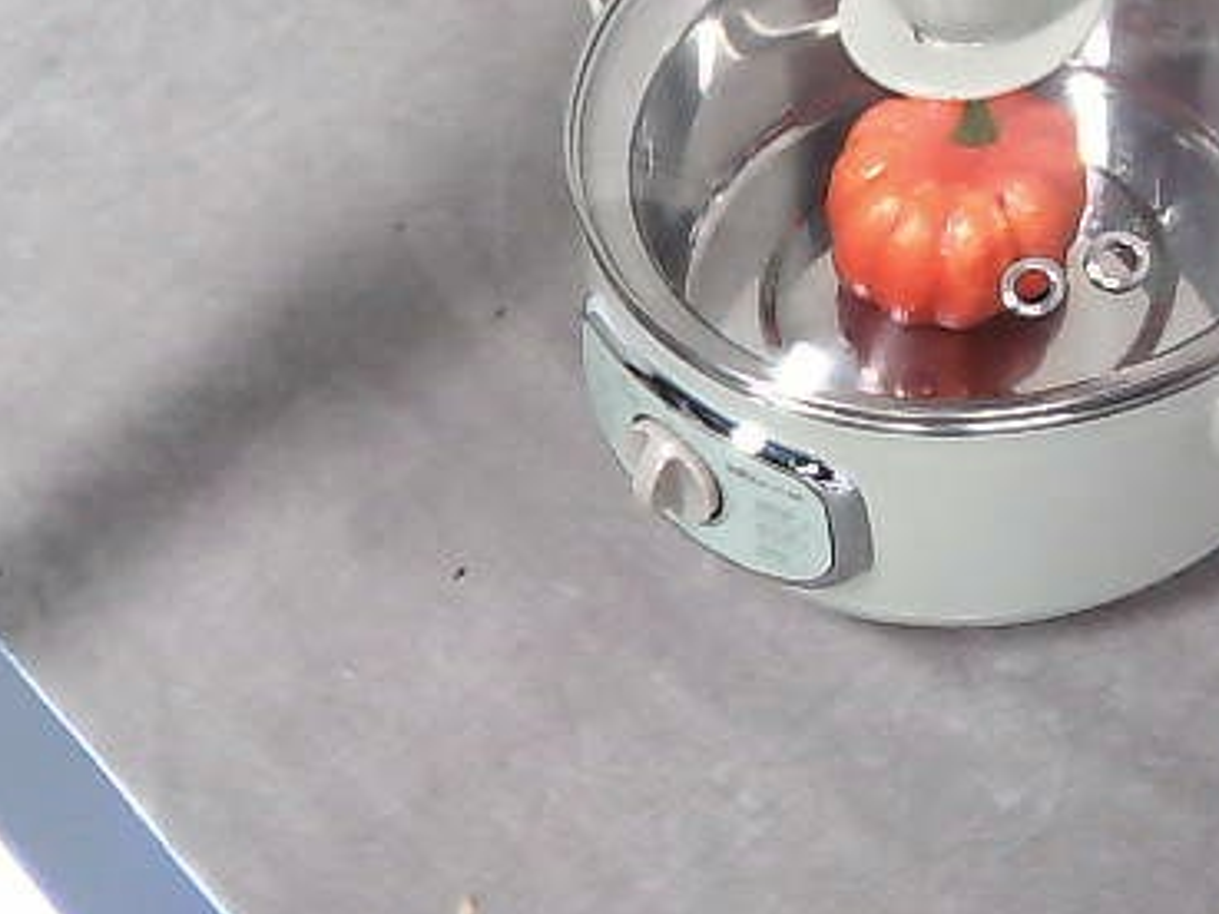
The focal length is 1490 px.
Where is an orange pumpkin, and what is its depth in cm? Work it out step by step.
Position in the image: (952, 193)
Endpoints: (829, 210), (1084, 210)
Apparent size = 1084 - 829 = 255 px
Real size ≈ 7.9 cm
Distance from the camera = focal length × real size / apparent size = 1490 × 7.9 / 255 = 46.2 cm
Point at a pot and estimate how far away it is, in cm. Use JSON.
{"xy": [1011, 468], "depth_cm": 41.1}
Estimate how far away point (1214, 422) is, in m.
0.406
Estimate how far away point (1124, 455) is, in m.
0.408
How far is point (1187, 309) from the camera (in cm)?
51.5
